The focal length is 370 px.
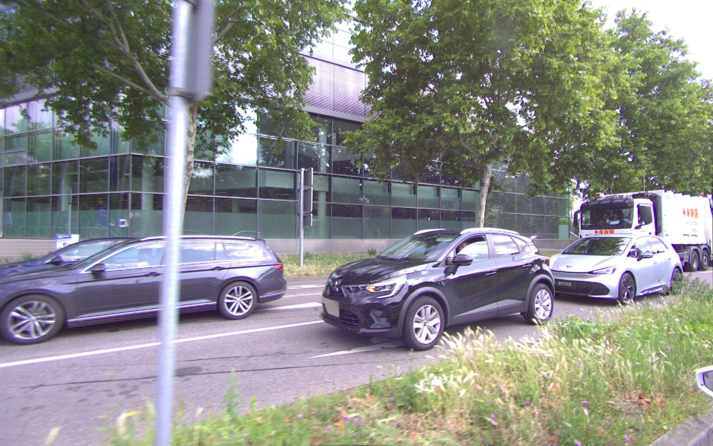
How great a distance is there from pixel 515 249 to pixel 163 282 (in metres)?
6.01

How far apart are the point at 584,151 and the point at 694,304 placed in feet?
78.1

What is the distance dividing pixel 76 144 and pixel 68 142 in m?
0.79

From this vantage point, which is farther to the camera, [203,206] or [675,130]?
[675,130]

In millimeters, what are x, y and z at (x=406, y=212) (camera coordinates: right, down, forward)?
(10168, -2732, 78812)

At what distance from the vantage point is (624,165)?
2578cm

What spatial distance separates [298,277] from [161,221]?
1627 cm

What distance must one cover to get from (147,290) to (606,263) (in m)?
9.73

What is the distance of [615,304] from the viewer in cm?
764

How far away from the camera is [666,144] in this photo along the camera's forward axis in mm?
24150

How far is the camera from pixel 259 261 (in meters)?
6.80

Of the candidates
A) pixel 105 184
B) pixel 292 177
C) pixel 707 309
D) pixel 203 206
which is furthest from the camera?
pixel 105 184

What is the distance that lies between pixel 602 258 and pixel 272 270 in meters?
7.91

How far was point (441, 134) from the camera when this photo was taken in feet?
7.71

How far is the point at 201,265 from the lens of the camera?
6.25 meters

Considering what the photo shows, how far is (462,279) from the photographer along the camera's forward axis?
533cm

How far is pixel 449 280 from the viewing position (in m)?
5.40

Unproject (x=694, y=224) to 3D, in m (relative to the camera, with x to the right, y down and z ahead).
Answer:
(15.82, -0.05, 17.25)

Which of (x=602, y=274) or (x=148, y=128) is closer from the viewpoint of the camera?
(x=602, y=274)

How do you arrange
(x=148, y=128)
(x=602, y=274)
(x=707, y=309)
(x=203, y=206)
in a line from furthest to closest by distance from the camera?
1. (x=203, y=206)
2. (x=148, y=128)
3. (x=602, y=274)
4. (x=707, y=309)

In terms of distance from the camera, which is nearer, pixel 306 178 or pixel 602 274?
pixel 602 274

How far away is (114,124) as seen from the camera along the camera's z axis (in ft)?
45.5

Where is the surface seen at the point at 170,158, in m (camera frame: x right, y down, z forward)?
(-12.92, -4.43, 25.01)
